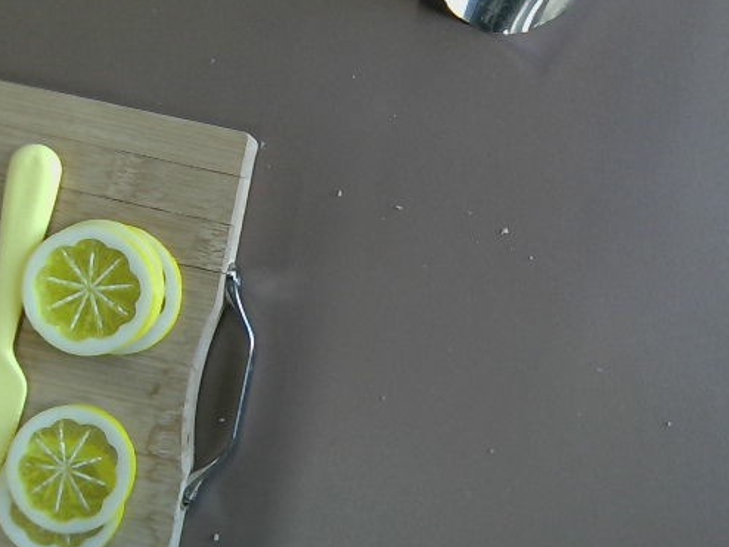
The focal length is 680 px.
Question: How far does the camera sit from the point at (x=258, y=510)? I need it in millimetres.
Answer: 333

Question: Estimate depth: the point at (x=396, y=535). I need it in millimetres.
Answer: 329

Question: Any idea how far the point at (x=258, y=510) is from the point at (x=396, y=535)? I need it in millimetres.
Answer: 68

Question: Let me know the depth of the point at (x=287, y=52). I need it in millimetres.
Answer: 332

